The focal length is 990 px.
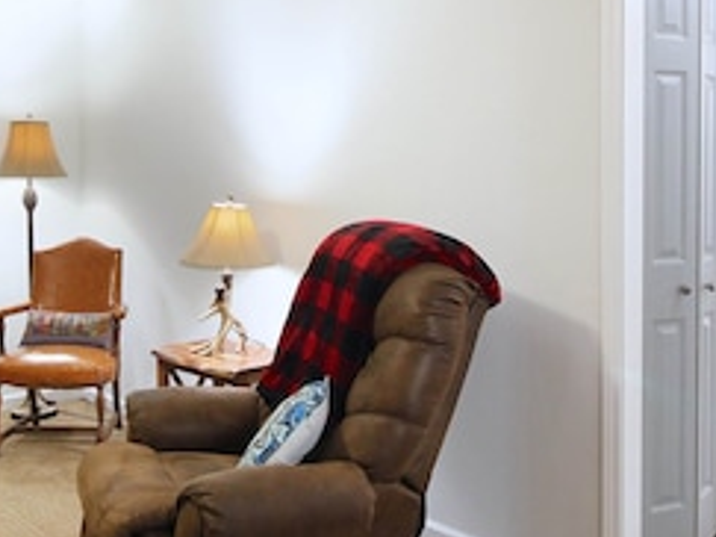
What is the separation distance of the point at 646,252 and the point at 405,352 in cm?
107

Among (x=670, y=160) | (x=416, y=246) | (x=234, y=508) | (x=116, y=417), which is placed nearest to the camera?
(x=234, y=508)

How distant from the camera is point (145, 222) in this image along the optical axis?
5072mm

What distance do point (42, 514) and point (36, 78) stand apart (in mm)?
2633

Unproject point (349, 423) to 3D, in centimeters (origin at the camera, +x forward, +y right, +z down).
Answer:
(267, -3, 41)

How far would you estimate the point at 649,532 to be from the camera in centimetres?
346

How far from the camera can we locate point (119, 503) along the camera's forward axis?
8.04ft

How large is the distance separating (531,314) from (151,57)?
2.61m

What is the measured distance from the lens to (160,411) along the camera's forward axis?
2.99 meters

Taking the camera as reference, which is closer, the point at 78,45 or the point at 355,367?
the point at 355,367

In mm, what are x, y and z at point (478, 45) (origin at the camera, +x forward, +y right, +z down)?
(3297, 372, -715)

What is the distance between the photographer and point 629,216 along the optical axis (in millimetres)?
2959

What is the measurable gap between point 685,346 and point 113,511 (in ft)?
6.68

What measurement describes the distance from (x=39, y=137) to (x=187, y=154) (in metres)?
0.83

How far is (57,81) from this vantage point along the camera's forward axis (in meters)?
5.36

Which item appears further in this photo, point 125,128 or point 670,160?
point 125,128

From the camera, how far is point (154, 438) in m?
2.98

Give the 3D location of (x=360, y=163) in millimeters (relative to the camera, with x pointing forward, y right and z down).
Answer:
(3755, -3, -390)

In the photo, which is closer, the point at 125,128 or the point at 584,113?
the point at 584,113

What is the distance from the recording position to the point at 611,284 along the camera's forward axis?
9.79ft

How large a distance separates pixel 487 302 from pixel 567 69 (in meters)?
0.77

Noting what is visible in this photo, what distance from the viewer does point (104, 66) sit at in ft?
17.3

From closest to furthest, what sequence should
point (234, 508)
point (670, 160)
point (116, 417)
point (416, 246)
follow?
point (234, 508)
point (416, 246)
point (670, 160)
point (116, 417)
